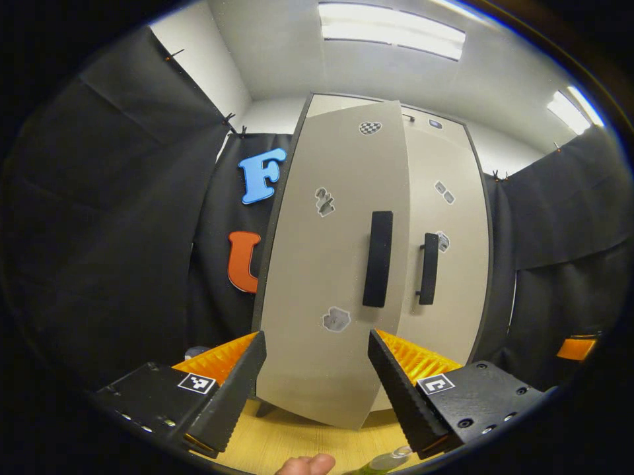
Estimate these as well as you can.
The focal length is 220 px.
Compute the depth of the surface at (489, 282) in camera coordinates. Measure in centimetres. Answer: 34.3
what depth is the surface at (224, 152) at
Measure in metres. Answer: 1.059
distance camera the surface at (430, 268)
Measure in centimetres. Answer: 30.4
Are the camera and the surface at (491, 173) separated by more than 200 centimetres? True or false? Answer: False
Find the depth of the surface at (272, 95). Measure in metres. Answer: 1.733
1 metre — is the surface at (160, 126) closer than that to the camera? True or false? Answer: True
